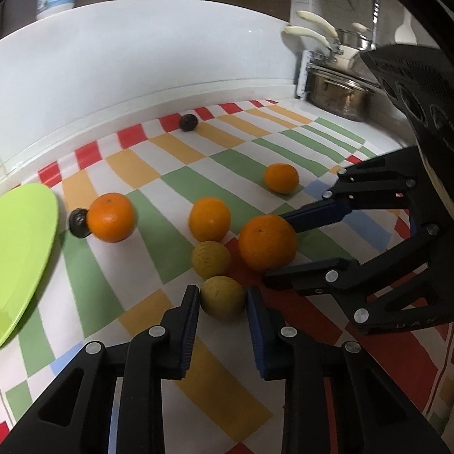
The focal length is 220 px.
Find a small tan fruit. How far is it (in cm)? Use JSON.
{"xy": [224, 301], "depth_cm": 11.2}
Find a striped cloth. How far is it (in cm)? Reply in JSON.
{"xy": [103, 292], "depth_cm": 13.4}
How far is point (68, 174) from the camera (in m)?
0.233
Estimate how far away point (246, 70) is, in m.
0.375
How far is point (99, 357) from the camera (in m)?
0.059
